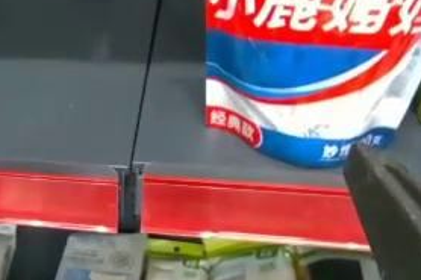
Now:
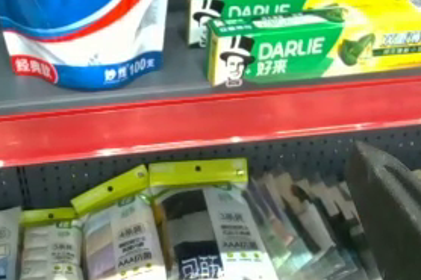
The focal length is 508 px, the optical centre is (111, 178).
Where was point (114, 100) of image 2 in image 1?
[329, 183]
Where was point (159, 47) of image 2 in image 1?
[394, 124]
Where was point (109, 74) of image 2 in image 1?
[329, 151]
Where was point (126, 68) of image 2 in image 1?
[350, 146]
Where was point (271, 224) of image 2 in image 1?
out of view
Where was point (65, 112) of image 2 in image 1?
[267, 188]
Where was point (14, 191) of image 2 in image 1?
hidden
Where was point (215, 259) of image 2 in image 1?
out of view
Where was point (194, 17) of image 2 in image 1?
out of view
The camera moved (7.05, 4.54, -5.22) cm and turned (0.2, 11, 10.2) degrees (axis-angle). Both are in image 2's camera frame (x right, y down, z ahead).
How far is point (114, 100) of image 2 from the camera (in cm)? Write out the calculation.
In image 1: (329, 183)
Lens distortion: small
Without the rotation = (329, 183) rotated by (-0.2, -11, -10.2) degrees = (219, 156)
Disparity in x = 219 - 114 = 105 px
Pixels from centre = 219 - 111 = 108 px
Depth = (focal length * move right - pixels from centre * move ahead) / disparity = (508 * 7.05 - 108 * (-5.22)) / 105 = (3581.4 - (-563.76)) / 105 = 4145.16 / 105 = 39.5 cm
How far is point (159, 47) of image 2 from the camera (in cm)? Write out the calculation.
In image 1: (394, 124)
Lens distortion: small
Without the rotation = (394, 124) rotated by (-0.2, -11, -10.2) degrees = (265, 93)
Disparity in x = 265 - 159 = 106 px
Pixels from centre = 265 - 111 = 154 px
Depth = (focal length * move right - pixels from centre * move ahead) / disparity = (508 * 7.05 - 154 * (-5.22)) / 106 = (3581.4 - (-803.88)) / 106 = 4385.28 / 106 = 41.4 cm
